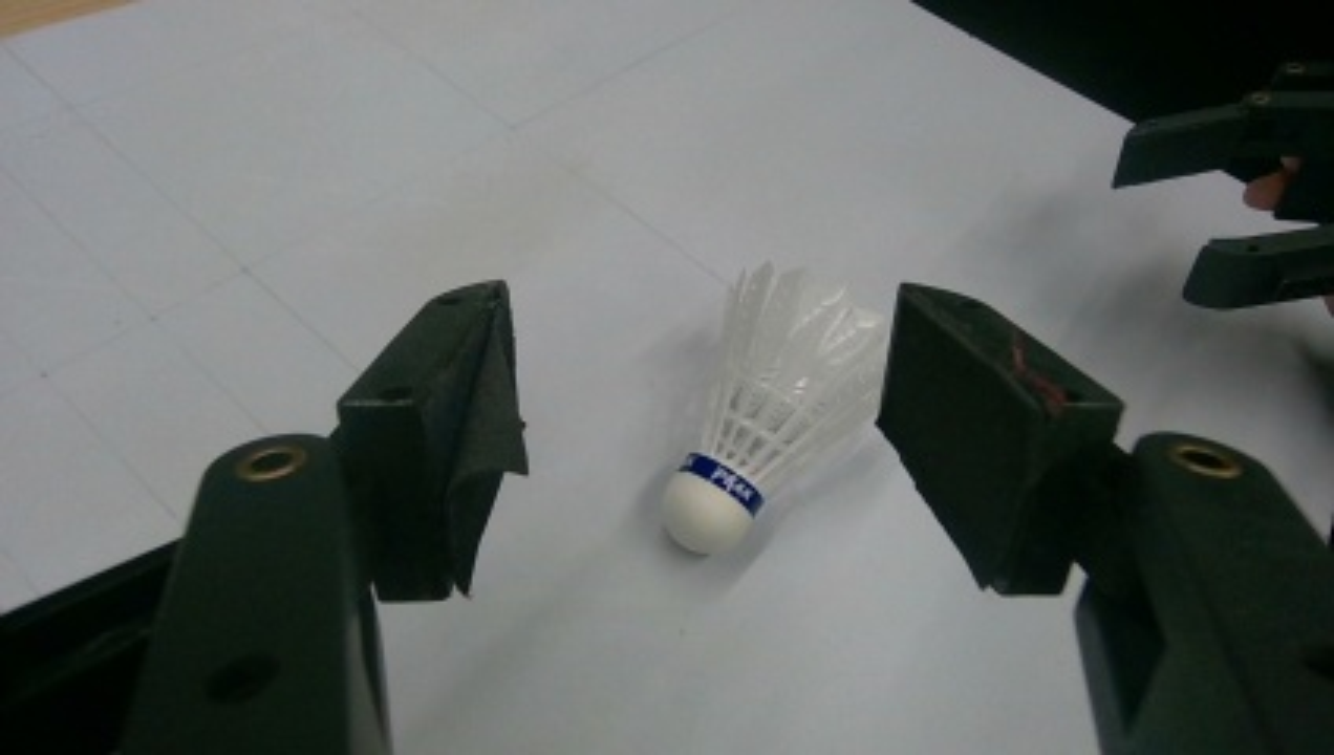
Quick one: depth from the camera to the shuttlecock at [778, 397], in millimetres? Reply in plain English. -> Along the camera's viewing axis, the shuttlecock at [778, 397] is 189mm out.
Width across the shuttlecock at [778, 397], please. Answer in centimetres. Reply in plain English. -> In reality, the shuttlecock at [778, 397] is 4.3cm wide.
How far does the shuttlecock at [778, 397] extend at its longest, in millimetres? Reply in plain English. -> The longest side of the shuttlecock at [778, 397] is approximately 75mm.
